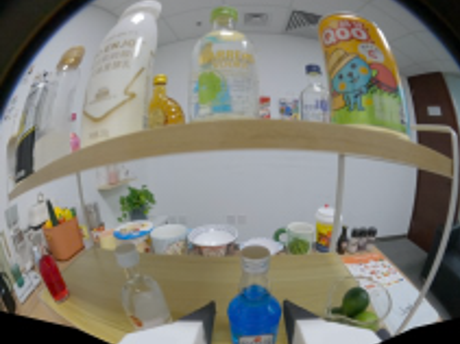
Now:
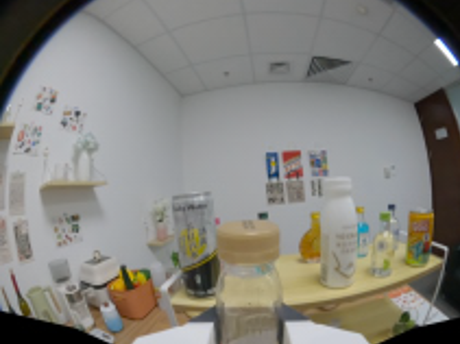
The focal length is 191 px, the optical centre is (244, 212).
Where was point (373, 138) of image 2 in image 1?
hidden
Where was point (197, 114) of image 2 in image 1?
[166, 62]
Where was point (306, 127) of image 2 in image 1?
[279, 75]
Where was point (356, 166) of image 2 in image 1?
hidden
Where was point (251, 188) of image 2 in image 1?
hidden
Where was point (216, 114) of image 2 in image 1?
[185, 61]
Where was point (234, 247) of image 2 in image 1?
moved
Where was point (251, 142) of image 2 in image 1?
hidden
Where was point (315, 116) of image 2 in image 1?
[290, 65]
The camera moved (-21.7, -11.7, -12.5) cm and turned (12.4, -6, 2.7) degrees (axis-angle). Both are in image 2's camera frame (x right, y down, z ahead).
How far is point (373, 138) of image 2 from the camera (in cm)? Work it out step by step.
In image 1: hidden, so can't triangulate
Estimated depth ~ 183.5 cm
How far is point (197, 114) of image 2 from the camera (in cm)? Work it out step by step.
In image 1: (166, 62)
Lens distortion: too large to triangulate
Estimated depth ~ 204.7 cm
